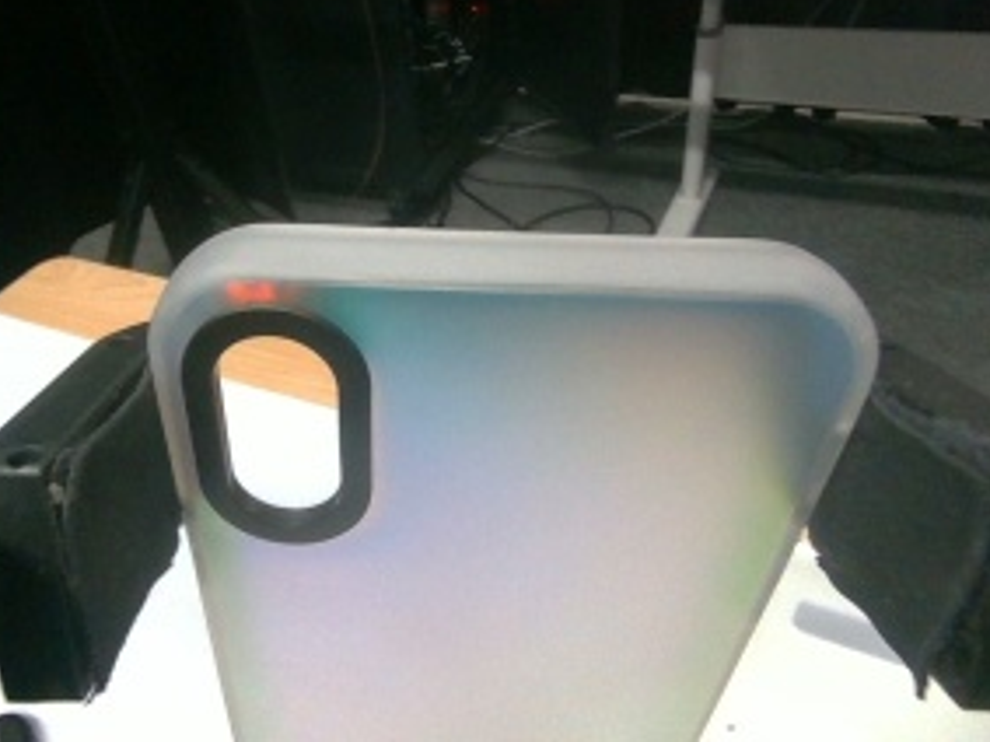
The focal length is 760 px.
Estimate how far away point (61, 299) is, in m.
0.599
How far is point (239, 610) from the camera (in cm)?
8.7
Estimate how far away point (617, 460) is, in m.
0.076
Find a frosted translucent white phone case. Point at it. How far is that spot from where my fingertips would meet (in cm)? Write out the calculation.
Where the fingertips would meet: at (468, 364), depth ≈ 11.2 cm
Frosted translucent white phone case: at (508, 495), depth ≈ 7.9 cm
Forward = object depth - fingertip depth = 7.9 - 11.2 = -3.3 cm
Right of the fingertips ≈ 0.2 cm
Down from the fingertips ≈ 1.2 cm
Straight-line distance = sqrt(forward^2 + right^2 + down^2) = sqrt((-3.3)^2 + 0.2^2 + 1.2^2) = 3.5 cm
